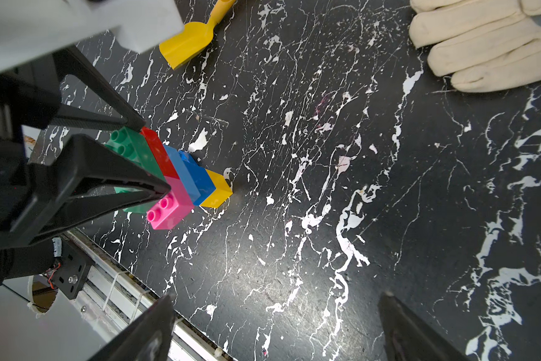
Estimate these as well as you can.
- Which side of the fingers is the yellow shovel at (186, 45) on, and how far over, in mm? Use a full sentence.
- With respect to the gripper tips, the lateral displacement of the yellow shovel at (186, 45) is 153 millimetres left.
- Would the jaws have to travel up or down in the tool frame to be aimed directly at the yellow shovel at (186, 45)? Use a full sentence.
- In gripper coordinates, the vertical direction toward the yellow shovel at (186, 45) is up.
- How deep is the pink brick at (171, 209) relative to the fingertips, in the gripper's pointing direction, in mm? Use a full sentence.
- Ignoring sideways offset, the pink brick at (171, 209) is ahead of the fingertips along the approach axis by 86 millimetres.
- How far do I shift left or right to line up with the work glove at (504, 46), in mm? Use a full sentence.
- Measured left/right from the fingertips, the work glove at (504, 46) sits 211 millimetres right.
